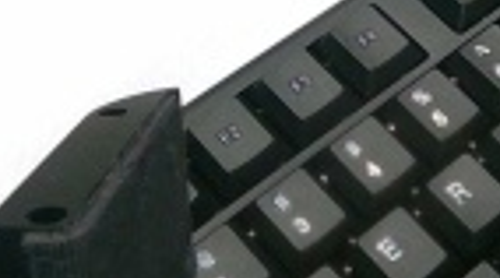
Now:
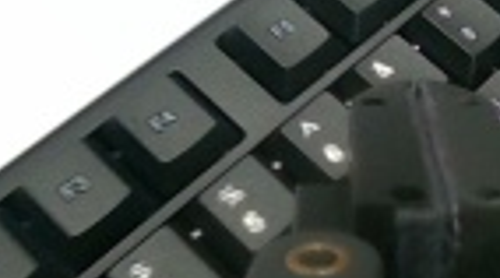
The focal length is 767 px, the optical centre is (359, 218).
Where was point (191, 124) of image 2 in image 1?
[389, 43]
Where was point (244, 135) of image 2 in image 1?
[428, 55]
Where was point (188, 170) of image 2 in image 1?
[387, 77]
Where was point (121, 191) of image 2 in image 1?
[336, 89]
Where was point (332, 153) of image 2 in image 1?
out of view
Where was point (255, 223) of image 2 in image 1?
[440, 119]
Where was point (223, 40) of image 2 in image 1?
out of view
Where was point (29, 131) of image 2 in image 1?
[242, 52]
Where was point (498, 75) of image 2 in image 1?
out of view
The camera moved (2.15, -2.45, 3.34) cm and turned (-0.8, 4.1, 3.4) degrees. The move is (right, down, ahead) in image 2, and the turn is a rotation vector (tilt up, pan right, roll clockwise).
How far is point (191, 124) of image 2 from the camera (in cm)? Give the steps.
In image 1: (389, 43)
Lens distortion: small
With the camera's turn undone = (389, 43) rotated by (0.8, -4.1, -3.4) degrees = (323, 32)
Parallax in x = 323 - 191 = 132 px
Pixels from centre = 323 - 359 = -36 px
Depth = (focal length × move right - pixels from centre × move ahead) / parallax = (767 × 2.15 - (-36) × 3.34) / 132 = (1649.05 - (-120.24)) / 132 = 1769.29 / 132 = 13.4 cm
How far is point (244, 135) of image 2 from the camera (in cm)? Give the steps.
In image 1: (428, 55)
Lens distortion: small
With the camera's turn undone = (428, 55) rotated by (0.8, -4.1, -3.4) degrees = (363, 42)
Parallax in x = 363 - 244 = 119 px
Pixels from centre = 363 - 359 = 4 px
Depth = (focal length × move right - pixels from centre × move ahead) / parallax = (767 × 2.15 - 4 × 3.34) / 119 = (1649.05 - 13.36) / 119 = 1635.69 / 119 = 13.7 cm
